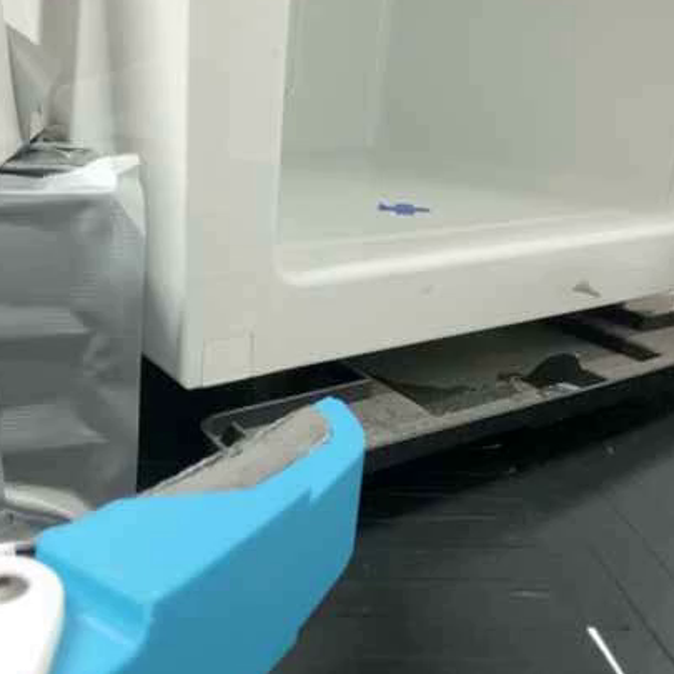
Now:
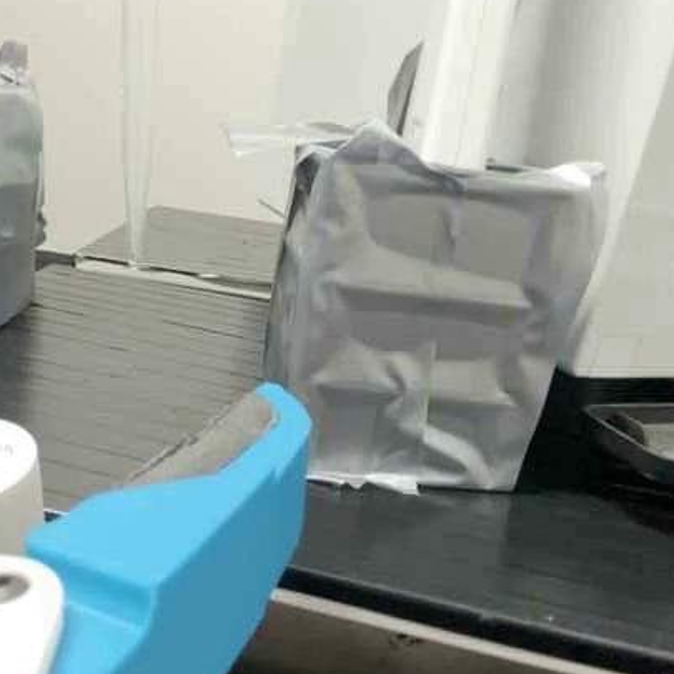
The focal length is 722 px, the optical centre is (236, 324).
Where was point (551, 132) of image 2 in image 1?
[126, 114]
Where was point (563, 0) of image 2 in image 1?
out of view
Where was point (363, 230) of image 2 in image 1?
out of view
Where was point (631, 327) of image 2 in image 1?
[236, 324]
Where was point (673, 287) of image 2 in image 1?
[272, 273]
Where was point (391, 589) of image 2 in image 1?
out of view
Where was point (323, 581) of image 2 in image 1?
out of view
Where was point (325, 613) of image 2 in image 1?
out of view
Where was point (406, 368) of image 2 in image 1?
out of view
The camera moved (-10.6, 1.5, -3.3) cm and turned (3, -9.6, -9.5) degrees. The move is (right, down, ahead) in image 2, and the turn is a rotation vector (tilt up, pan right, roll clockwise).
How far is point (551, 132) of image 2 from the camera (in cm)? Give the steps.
Same point in image 1: (126, 114)
Lens distortion: small
With the camera's turn undone = (126, 114) rotated by (-3, 9.6, 9.5) degrees = (280, 151)
Shift in x = 280 - 551 = -271 px
Pixels from centre = 280 - 236 = 44 px
Depth = (focal length · move right - pixels from centre · move ahead) / shift = (722 · (-10.6) - 44 · (-3.3)) / (-271) = (-7653.2 - (-145.2)) / (-271) = -7508 / (-271) = 27.7 cm
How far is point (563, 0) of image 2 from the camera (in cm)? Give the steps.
Same point in image 1: out of view, so can't triangulate
Estimated depth ≈ 28.1 cm
